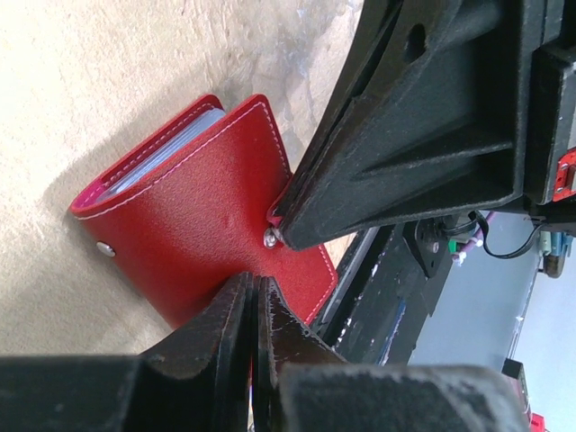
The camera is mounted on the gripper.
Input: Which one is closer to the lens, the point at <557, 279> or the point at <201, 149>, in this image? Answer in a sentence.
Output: Depth-wise, of the point at <557, 279> and the point at <201, 149>, the nearer is the point at <201, 149>.
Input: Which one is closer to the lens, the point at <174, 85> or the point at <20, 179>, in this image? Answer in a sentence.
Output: Depth-wise, of the point at <174, 85> and the point at <20, 179>, the nearer is the point at <20, 179>.
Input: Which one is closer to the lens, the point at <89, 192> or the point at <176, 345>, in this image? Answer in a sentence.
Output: Depth-wise, of the point at <89, 192> and the point at <176, 345>, the nearer is the point at <176, 345>.
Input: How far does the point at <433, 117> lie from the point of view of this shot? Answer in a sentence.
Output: In camera coordinates, the point at <433, 117> has a depth of 11.9 centimetres.
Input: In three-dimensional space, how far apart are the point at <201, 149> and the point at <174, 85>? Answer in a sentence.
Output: The 3D distance between the point at <201, 149> and the point at <174, 85> comes to 3.9 centimetres.
